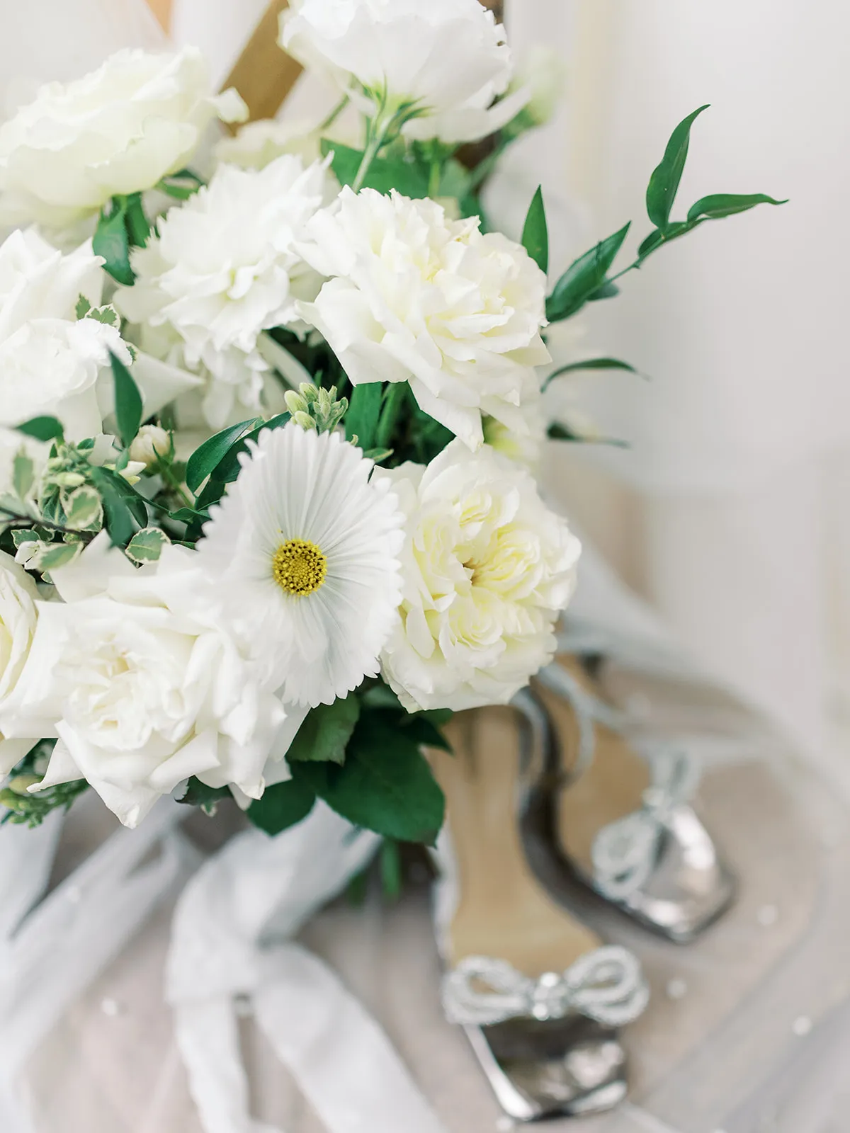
The object referred to as the silver bow on shoe @ x=547, y=994 is roughly 7.9 centimeters long.
In reality, the green leaf @ x=380, y=783 is 3.2 centimeters wide.
The longest side of the white cosmos flower @ x=309, y=562 is approximately 7.2 centimeters.
